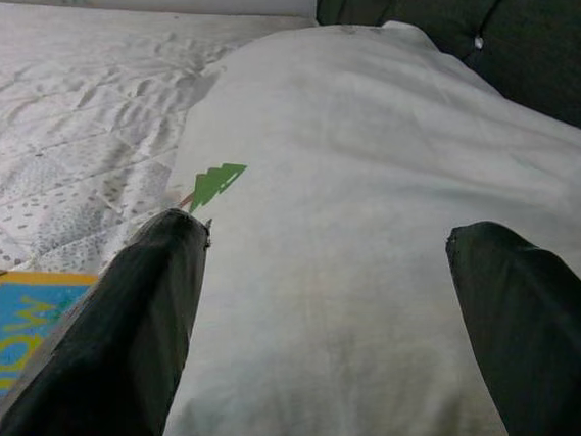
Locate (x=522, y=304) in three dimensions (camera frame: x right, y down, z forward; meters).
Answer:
(0.040, 0.015, 0.072)

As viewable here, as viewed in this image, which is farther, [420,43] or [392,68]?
[420,43]

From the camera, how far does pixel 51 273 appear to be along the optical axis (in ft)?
1.220

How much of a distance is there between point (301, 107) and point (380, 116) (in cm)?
5.7

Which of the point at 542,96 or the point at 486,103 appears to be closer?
the point at 486,103

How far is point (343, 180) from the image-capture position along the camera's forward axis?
0.737 feet

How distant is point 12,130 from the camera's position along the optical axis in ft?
1.956

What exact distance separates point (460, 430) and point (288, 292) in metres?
0.095

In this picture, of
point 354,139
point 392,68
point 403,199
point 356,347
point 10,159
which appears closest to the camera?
point 356,347

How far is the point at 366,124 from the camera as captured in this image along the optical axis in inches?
10.21

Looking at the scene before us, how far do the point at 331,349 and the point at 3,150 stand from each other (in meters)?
0.554

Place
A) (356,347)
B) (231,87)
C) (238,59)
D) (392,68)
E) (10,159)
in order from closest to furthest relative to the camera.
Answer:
(356,347) < (392,68) < (231,87) < (238,59) < (10,159)

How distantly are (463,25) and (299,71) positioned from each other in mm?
253

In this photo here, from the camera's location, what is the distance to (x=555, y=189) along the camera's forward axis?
0.192 meters

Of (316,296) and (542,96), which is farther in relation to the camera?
(542,96)

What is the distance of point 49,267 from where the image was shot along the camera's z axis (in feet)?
1.257

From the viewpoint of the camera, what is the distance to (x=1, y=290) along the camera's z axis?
1.153 ft

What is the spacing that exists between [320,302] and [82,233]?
1.066 ft

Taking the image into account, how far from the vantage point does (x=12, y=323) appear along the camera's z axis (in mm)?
325

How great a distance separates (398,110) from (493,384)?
0.699 feet

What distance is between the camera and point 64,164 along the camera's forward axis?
531 mm

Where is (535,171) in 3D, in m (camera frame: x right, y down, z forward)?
(0.120, -0.023, 0.202)

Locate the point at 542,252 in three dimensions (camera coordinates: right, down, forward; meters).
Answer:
(0.048, 0.007, 0.078)
